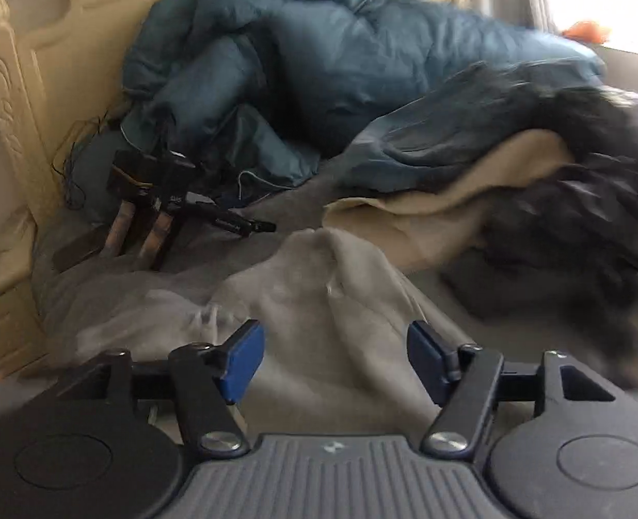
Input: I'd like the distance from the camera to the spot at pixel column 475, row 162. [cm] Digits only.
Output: 47.7
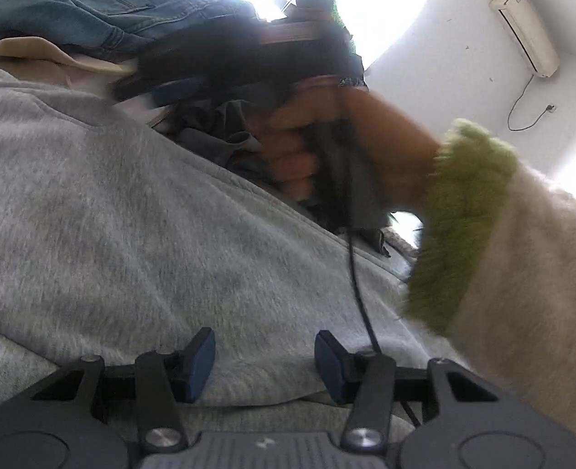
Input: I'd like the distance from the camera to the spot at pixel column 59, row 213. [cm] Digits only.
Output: 13.1
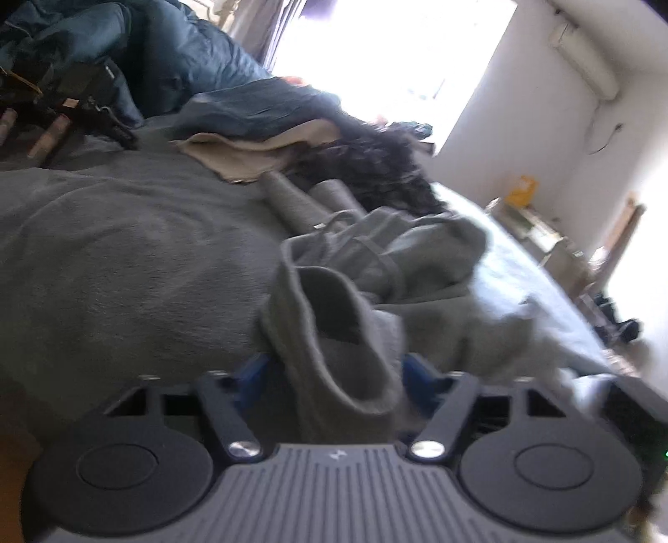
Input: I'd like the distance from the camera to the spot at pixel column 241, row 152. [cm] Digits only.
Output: 50.8
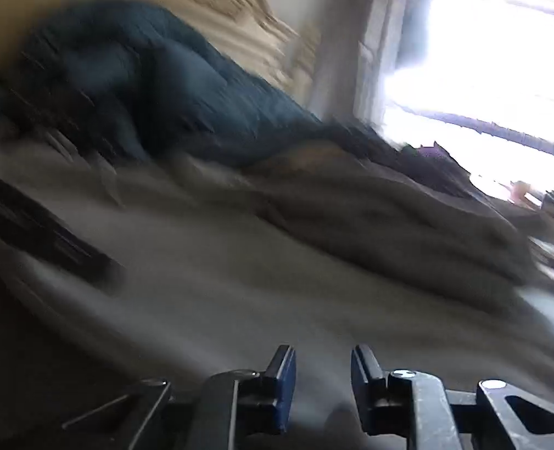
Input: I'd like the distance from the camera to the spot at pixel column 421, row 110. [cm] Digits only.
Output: 276.1
